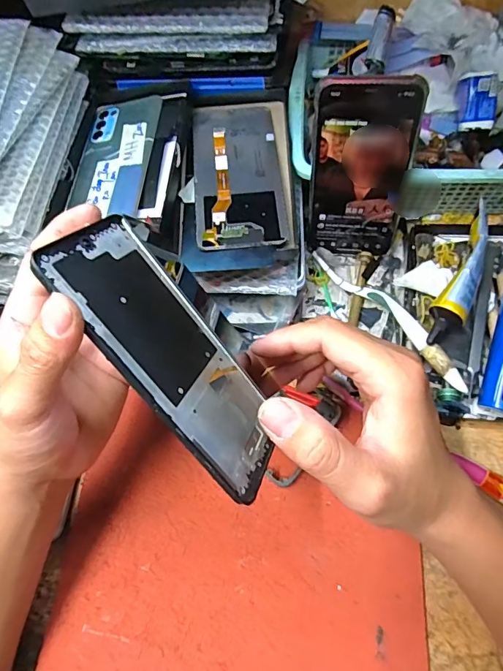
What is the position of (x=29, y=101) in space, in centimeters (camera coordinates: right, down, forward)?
(-16.6, -17.4, 32.5)

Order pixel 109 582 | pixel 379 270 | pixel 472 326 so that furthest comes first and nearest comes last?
pixel 379 270 → pixel 472 326 → pixel 109 582

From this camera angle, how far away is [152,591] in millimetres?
307

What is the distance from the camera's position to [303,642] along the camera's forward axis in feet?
0.938

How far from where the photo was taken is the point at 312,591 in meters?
0.298

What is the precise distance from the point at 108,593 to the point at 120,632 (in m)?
0.026

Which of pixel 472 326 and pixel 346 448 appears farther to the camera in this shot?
pixel 472 326

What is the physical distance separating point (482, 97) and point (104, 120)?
336 millimetres

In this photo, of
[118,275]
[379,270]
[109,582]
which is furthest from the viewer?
[379,270]

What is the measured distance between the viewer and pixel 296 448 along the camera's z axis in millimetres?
191

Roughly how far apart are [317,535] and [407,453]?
13.8cm

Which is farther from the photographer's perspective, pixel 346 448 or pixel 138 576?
pixel 138 576

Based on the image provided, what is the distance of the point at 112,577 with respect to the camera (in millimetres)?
312

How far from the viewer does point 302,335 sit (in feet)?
0.771

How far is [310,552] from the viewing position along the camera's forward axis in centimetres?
30.9

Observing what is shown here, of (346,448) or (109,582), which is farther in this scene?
(109,582)

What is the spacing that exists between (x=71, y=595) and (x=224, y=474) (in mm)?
179

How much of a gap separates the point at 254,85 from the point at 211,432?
31.9cm

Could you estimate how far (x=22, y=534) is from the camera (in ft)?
0.834

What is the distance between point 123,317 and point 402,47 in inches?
14.45

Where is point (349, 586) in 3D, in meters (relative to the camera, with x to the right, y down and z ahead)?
(0.066, 0.171, 0.296)

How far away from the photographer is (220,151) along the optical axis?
14.78 inches

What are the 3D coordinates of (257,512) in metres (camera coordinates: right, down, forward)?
(0.005, 0.132, 0.323)
